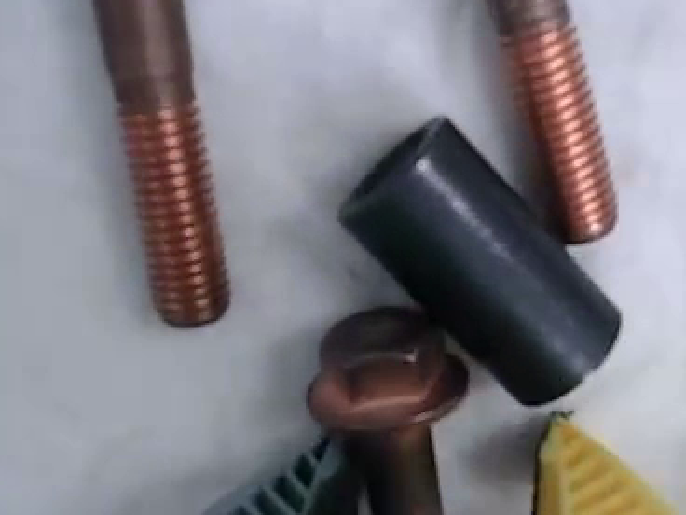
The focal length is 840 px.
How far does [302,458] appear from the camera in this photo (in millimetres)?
115

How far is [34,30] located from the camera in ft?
0.340

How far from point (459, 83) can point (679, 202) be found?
34 mm

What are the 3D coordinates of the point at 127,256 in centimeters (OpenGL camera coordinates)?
(-2.7, 0.0, -11.0)

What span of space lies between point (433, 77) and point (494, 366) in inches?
1.47

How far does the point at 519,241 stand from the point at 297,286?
30mm

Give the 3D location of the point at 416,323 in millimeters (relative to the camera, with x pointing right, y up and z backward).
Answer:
(10, -9, -111)

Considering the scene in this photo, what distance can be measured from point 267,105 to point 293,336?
0.098 feet

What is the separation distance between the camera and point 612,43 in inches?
4.16

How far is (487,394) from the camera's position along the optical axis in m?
0.118

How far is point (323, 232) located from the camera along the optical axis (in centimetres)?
10.9

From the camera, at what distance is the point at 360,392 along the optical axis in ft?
0.352

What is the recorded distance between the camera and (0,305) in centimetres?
11.1

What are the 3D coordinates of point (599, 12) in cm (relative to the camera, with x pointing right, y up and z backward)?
(3.2, 3.1, -10.5)

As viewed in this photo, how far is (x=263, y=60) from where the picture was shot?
0.105 m

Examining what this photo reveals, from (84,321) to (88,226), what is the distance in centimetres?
1.2

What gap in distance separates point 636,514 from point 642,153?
0.046 meters

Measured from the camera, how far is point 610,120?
108 mm
